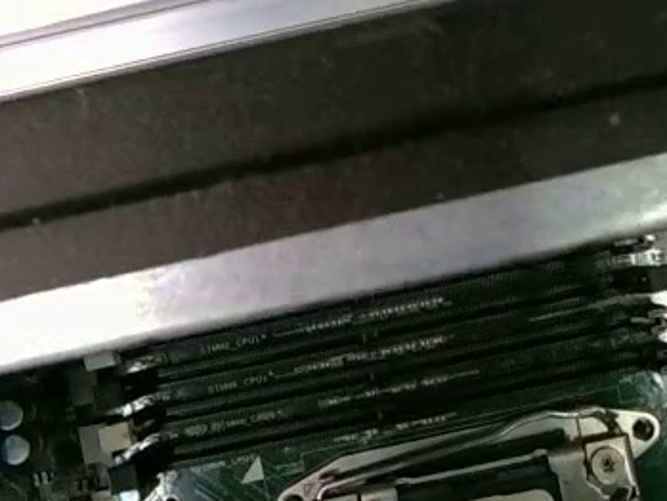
Between pixel (44, 69) and pixel (574, 492), the lens is nearest to pixel (574, 492).
The estimated depth of pixel (201, 412) from the camera is two hundred millimetres.
The distance from the camera to pixel (591, 314) is one hundred ninety-three millimetres.
The Euclidean distance from pixel (44, 69) to pixel (239, 442) measures one hundred twenty-five millimetres.
